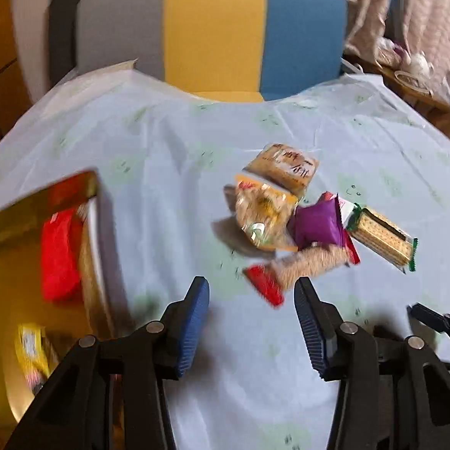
(1) To get the brown pastry pack seen at column 283, row 166 to the red pack seen at column 61, row 254, which way does it have to go in the frame: down or up?
Solution: down
(2) Consider the red pack seen at column 61, row 254. Is the brown pastry pack seen at column 283, row 166 to its right or its left in the image?
Solution: right
(3) To place the red pack seen at column 61, row 254 at the purple pack seen at column 318, row 224, which direction across the image would it travel, left or right?
Solution: right
(4) Is the purple pack seen at column 318, row 224 less than 120 mm wide? Return a boolean.
Solution: true
(5) In camera depth, does carrying the brown pastry pack seen at column 283, row 166 to the red pack seen at column 61, row 254 take it farther from the lens or closer to the lens?
Solution: closer
